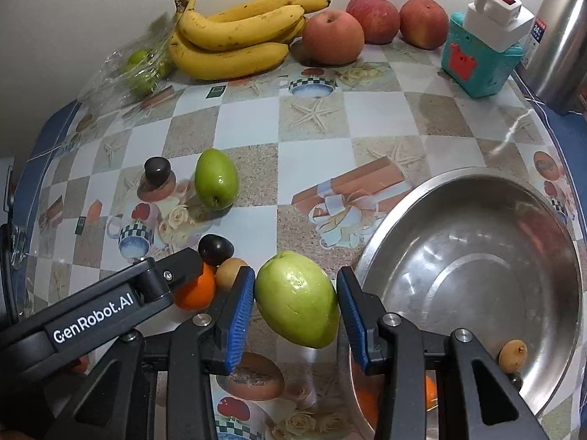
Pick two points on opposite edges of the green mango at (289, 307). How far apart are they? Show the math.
Actual size ~ 3.7 cm
Edge pixels: (267, 324), (330, 279)
Size in pixels = sqrt((330 - 267)**2 + (324 - 279)**2) = 77 px
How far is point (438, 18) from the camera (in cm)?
21.2
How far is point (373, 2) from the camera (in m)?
0.225
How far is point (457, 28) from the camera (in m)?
0.172
